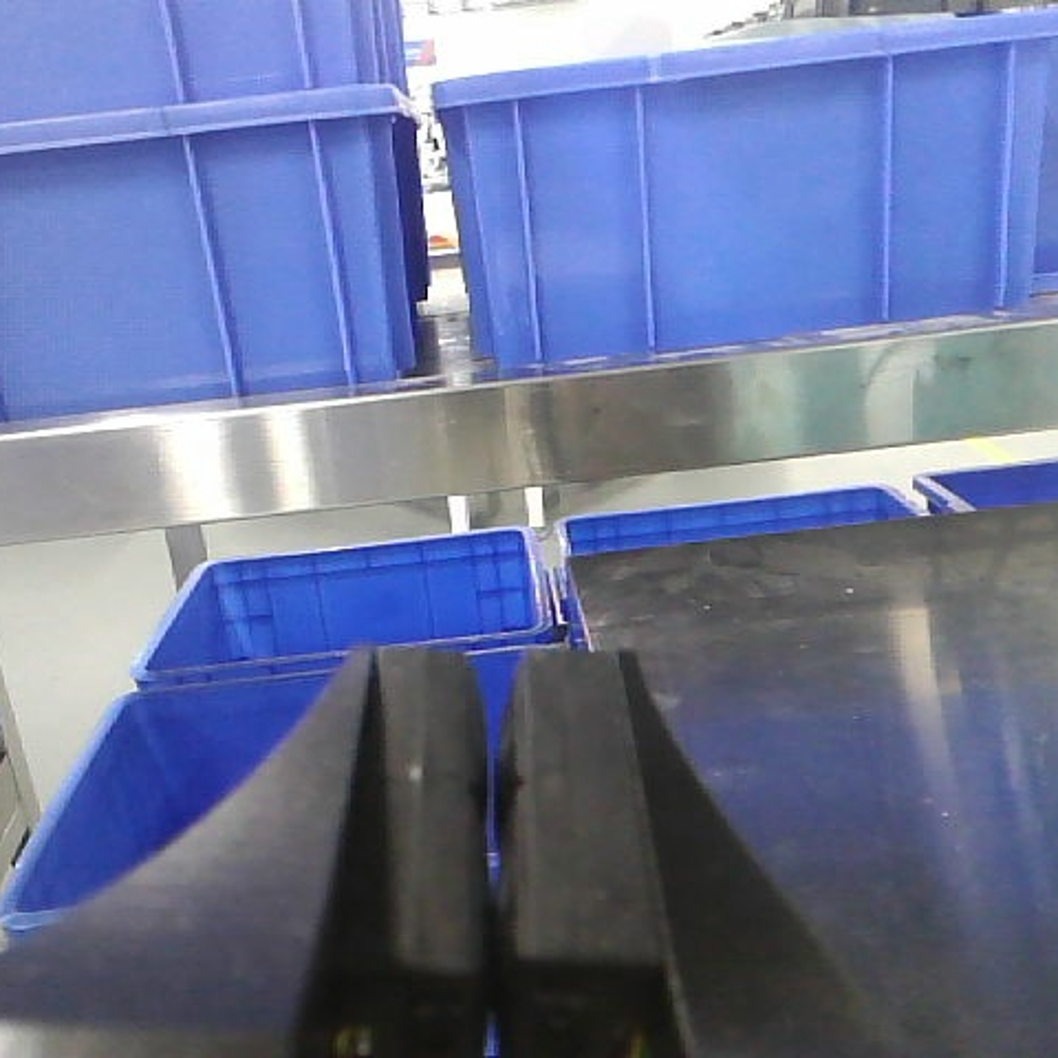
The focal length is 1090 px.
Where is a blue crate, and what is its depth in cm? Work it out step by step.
Location: (838, 177)
Edges: (462, 225), (1039, 151)
Size in the image = √((1039 - 462)² + (225 - 151)²) = 582 px
Real size ≈ 32.3 cm
Depth = focal length × real size / size in the image = 1090 × 32.3 / 582 = 60.5 cm
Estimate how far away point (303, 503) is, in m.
0.59
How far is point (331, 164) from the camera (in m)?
0.58
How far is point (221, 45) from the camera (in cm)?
56.1
